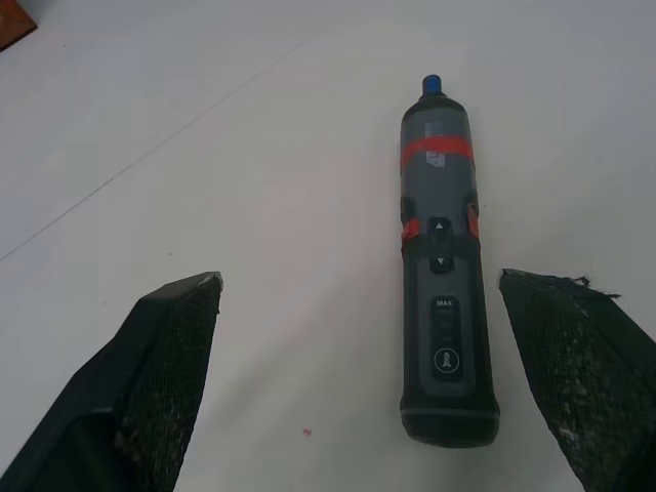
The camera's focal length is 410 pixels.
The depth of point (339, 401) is 15.7 cm.
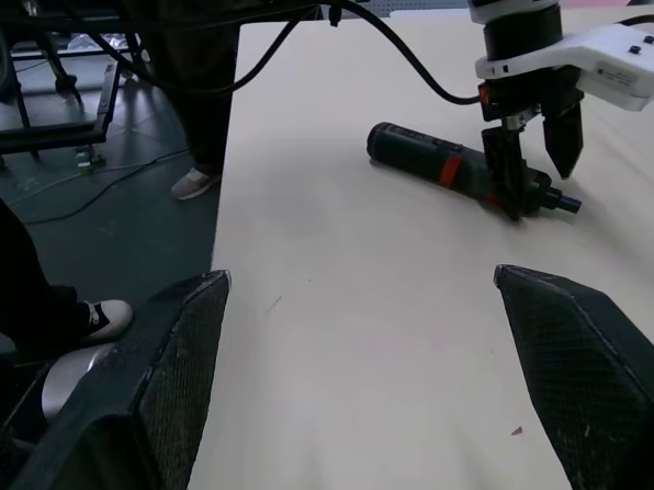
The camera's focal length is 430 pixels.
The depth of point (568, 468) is 7.5 cm.
